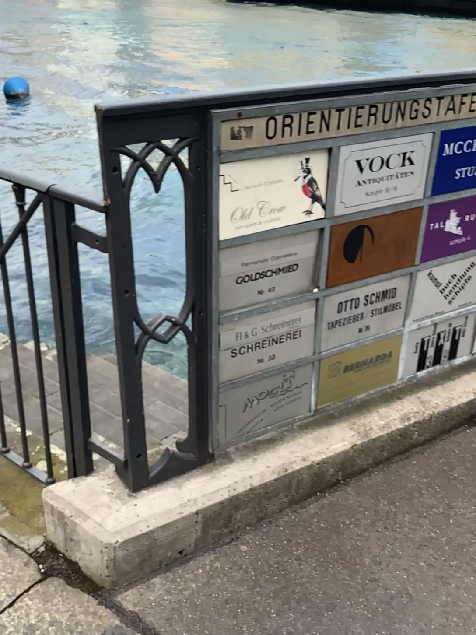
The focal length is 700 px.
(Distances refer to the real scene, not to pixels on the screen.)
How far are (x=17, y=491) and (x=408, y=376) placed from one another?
130 cm

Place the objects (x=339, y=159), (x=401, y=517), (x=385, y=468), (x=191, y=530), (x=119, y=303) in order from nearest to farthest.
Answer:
(x=119, y=303) → (x=339, y=159) → (x=191, y=530) → (x=401, y=517) → (x=385, y=468)

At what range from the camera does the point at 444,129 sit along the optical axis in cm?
191

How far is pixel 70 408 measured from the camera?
192 cm

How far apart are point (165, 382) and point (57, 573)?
2.15m

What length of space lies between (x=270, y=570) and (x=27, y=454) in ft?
3.18

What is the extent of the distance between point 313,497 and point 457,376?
0.69m

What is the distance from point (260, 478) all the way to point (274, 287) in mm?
553

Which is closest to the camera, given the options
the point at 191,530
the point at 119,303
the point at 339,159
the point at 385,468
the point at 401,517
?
the point at 119,303

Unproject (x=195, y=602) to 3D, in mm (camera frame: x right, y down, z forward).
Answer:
(-110, 734, 1781)

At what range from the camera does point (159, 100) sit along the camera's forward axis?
150 cm

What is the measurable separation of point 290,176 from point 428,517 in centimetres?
108

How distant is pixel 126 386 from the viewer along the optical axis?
1.77 metres

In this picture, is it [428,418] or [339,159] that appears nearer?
[339,159]

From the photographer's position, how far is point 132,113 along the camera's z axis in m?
1.47

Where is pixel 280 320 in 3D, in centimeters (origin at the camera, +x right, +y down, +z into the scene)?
(11, 1, 188)

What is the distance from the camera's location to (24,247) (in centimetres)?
186

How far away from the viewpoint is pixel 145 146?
1.51 metres

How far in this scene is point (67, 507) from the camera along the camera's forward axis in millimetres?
1886

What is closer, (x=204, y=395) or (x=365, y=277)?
(x=204, y=395)

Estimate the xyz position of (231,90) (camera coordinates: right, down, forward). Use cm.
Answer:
(-2, -52, 163)

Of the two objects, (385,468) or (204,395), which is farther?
(385,468)

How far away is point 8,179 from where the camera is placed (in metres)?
1.77
